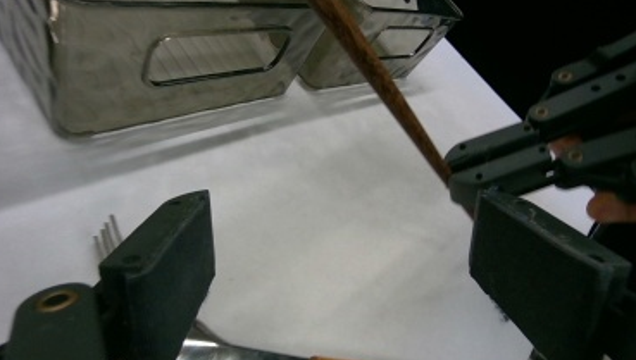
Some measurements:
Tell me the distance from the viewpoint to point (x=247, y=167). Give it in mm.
Approximately 217mm

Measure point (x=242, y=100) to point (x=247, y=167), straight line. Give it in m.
Approximately 0.049m

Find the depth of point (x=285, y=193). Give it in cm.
Approximately 22.0cm

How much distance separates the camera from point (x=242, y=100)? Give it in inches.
Approximately 9.4in

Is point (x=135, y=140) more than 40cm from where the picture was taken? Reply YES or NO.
NO

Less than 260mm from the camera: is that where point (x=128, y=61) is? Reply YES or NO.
YES

